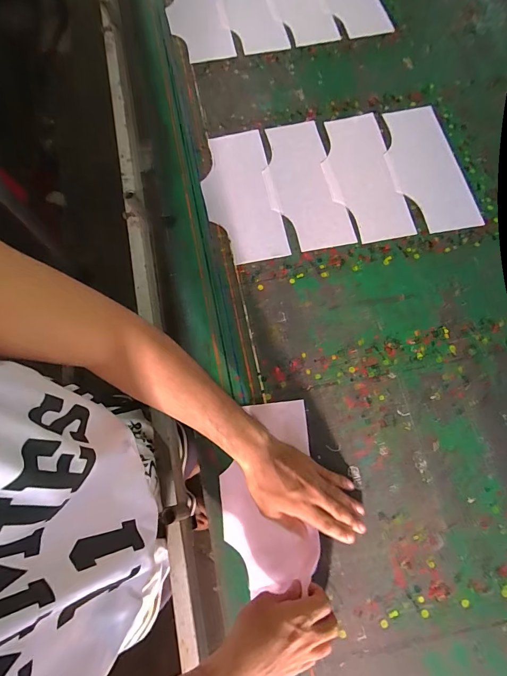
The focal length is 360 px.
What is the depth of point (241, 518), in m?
0.518
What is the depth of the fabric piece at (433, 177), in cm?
69.8
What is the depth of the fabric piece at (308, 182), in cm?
69.4
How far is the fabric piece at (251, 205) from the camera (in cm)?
68.0
